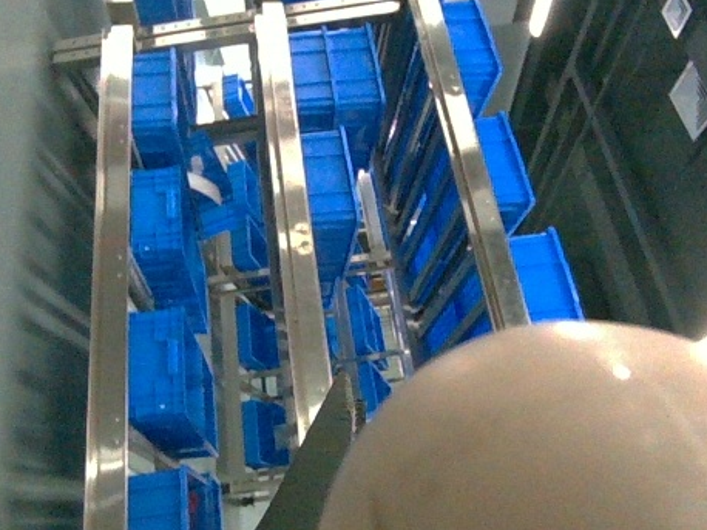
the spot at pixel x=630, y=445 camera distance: 0.2 ft
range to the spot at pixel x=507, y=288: 5.8 ft
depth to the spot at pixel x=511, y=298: 5.8 ft
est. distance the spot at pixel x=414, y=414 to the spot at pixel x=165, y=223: 6.6 ft
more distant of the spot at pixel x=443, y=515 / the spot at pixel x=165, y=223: The spot at pixel x=165, y=223
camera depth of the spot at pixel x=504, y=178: 6.5 ft
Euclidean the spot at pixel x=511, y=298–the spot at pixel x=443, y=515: 5.7 ft
